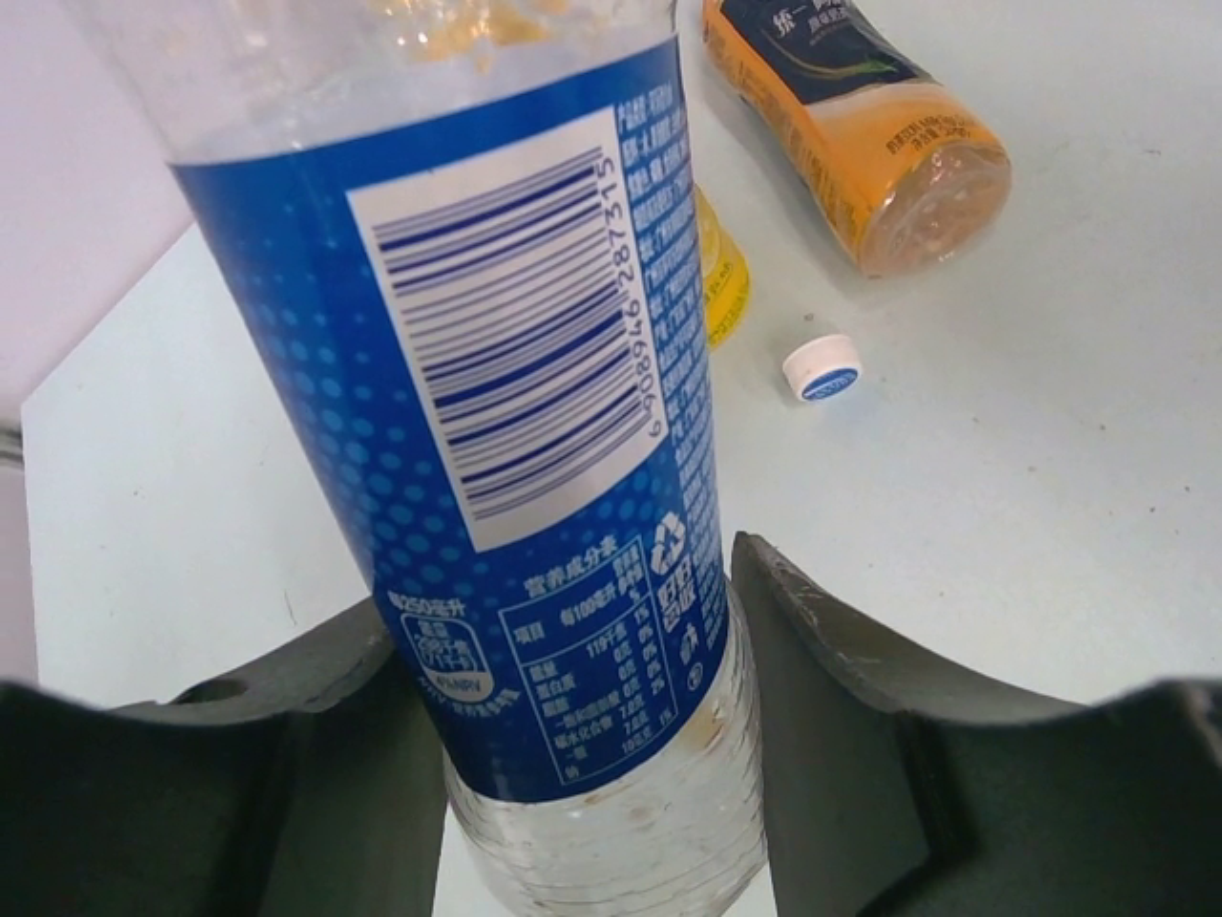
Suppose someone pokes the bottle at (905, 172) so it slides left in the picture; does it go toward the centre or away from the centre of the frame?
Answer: toward the centre
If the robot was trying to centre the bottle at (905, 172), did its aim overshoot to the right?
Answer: no
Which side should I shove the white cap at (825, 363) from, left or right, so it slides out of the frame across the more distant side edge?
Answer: right
